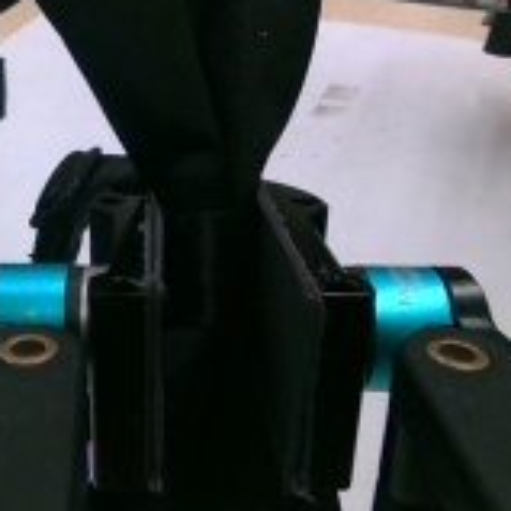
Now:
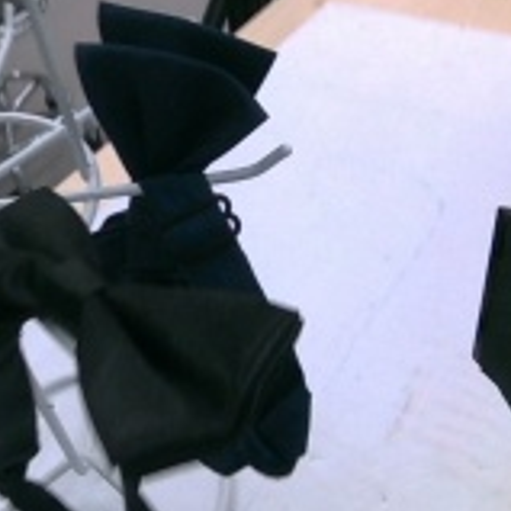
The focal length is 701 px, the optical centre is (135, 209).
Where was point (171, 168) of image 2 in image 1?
moved
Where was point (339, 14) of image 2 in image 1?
out of view
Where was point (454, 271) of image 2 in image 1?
hidden
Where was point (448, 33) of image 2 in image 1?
hidden
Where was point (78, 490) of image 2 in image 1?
out of view
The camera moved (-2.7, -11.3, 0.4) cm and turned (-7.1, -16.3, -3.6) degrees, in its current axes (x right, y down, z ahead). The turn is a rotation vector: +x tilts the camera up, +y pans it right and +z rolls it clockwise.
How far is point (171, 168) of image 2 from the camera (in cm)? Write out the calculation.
In image 1: it moved, so can't triangulate
Depth ≈ 19.5 cm
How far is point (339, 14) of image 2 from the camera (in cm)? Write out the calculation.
In image 1: out of view, so can't triangulate
Depth ≈ 63.7 cm
